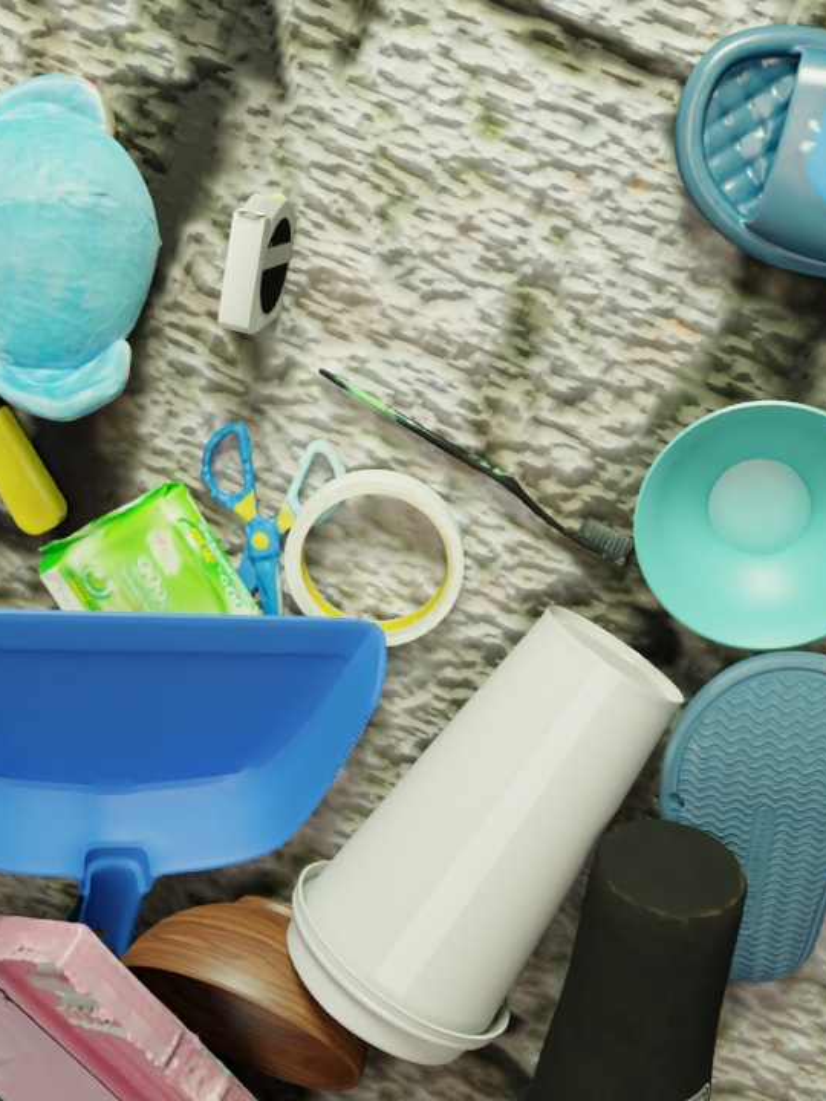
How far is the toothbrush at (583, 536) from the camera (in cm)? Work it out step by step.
Edges: (323, 376), (635, 548)
Actual size across the line of sight ~ 18.3 cm
Size in the image = sqrt((635 - 323)**2 + (548 - 376)**2) = 356 px
Focal length ~ 1400 px
Depth = focal length * actual size / size in the image = 1400 * 18.3 / 356 = 72.0 cm
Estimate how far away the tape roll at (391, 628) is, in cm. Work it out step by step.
Edges: (281, 557), (464, 557)
Actual size across the line of sight ~ 9.6 cm
Size in the image = 464 - 281 = 183 px
Depth = focal length * actual size / size in the image = 1400 * 9.6 / 183 = 73.4 cm
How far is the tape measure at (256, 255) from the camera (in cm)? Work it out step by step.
Edges: (267, 193), (248, 334)
Actual size across the line of sight ~ 7.0 cm
Size in the image = sqrt((267 - 248)**2 + (334 - 193)**2) = 142 px
Depth = focal length * actual size / size in the image = 1400 * 7.0 / 142 = 69.0 cm
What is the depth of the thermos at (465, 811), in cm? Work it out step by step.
Edges: (584, 617), (358, 1037)
Actual size across the line of sight ~ 24.5 cm
Size in the image = sqrt((584 - 358)**2 + (1037 - 617)**2) = 477 px
Depth = focal length * actual size / size in the image = 1400 * 24.5 / 477 = 71.9 cm
